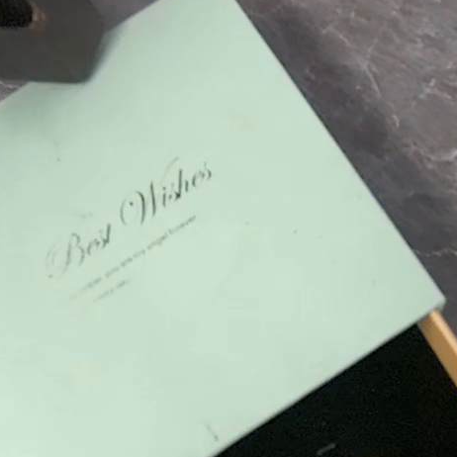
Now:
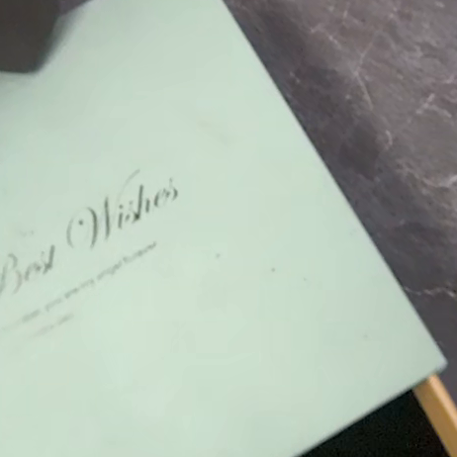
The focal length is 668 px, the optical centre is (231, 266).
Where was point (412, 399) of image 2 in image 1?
[417, 332]
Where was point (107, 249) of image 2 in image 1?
[154, 224]
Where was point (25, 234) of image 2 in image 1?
[84, 217]
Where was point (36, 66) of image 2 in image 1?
[86, 77]
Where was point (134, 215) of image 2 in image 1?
[175, 194]
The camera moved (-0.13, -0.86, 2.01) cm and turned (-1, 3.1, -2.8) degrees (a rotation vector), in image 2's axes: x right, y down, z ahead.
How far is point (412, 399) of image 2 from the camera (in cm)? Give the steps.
In image 1: (417, 332)
Lens distortion: small, but non-square pixels can throw off triangulation
Depth by eye ≈ 12.2 cm
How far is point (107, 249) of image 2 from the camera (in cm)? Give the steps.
In image 1: (154, 224)
Lens distortion: small
Corrected for the turn = (154, 224) rotated by (1, -3.1, 2.8) degrees = (119, 207)
Parallax in y = 207 − 249 = -42 px
Pixels from centre = 207 − 266 = -59 px
Depth = (focal length × move down − pixels from centre × move ahead) ÷ parallax = (668 × (-0.86) − (-59) × 2.01) ÷ (-42) = (-574.48 − (-118.59)) ÷ (-42) = -455.89 ÷ (-42) = 10.9 cm
